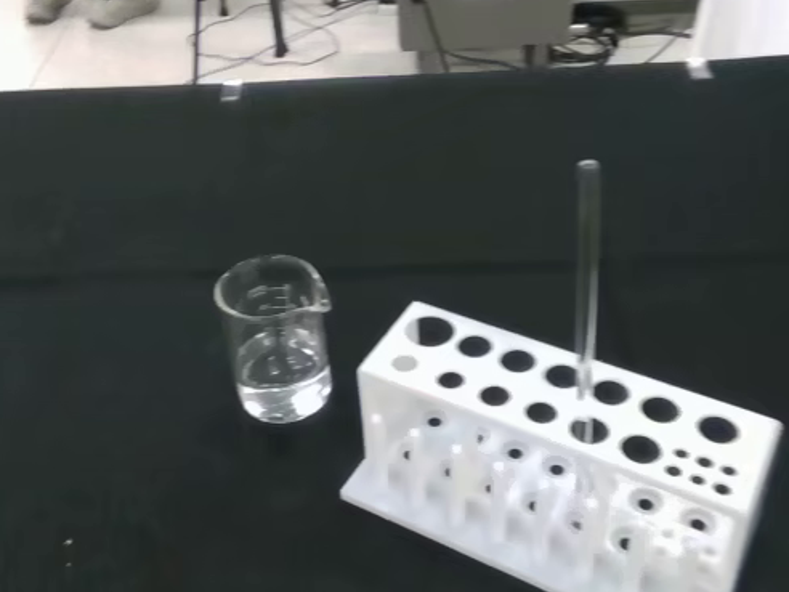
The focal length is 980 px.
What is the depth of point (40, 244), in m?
0.852
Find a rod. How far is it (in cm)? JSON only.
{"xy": [584, 292], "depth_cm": 49.5}
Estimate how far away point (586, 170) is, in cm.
46.0
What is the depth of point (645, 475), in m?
0.511
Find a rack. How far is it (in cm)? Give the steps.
Location: (560, 458)
Endpoints: (362, 412), (750, 541)
Apparent span = √((750 − 362)² + (541 − 412)²) = 409 px
Actual span ≈ 23.3 cm
Depth = focal length × actual span ÷ apparent span = 980 × 23.3 ÷ 409 = 55.8 cm
